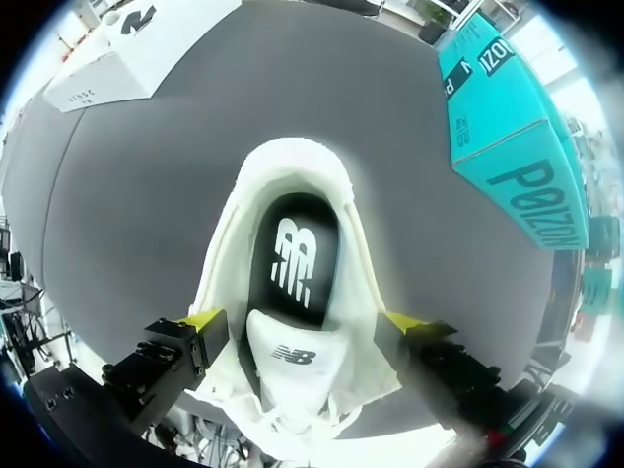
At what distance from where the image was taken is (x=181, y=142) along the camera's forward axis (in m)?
0.173

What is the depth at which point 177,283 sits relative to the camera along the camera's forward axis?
0.166 meters

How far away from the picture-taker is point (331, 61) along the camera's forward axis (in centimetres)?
20.3

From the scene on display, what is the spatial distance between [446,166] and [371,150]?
4.29 inches

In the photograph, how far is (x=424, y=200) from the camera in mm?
205

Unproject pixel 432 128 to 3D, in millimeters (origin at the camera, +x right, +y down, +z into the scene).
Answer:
(159, -139, 215)

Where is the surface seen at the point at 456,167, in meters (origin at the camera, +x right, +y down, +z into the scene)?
(0.183, -0.085, 0.206)

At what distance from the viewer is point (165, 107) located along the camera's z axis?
6.72 inches

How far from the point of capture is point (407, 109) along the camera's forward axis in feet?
0.695

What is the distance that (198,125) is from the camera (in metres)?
0.176

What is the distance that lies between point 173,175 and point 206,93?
0.108m

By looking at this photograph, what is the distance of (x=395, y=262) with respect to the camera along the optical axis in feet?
0.641

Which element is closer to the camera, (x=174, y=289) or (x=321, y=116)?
(x=174, y=289)

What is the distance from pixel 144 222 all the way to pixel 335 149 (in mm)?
211

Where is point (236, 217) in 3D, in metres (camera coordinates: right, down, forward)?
(-0.039, -0.009, 0.103)

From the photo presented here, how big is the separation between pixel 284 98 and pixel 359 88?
0.308ft

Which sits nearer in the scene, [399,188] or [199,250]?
[199,250]

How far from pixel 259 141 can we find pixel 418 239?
19.0 cm

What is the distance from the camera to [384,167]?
200mm

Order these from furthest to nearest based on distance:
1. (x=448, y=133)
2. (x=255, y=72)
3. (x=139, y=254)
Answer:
(x=448, y=133), (x=255, y=72), (x=139, y=254)

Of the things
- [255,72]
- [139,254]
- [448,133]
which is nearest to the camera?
[139,254]

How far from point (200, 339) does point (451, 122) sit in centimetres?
34.5

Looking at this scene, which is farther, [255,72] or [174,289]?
[255,72]
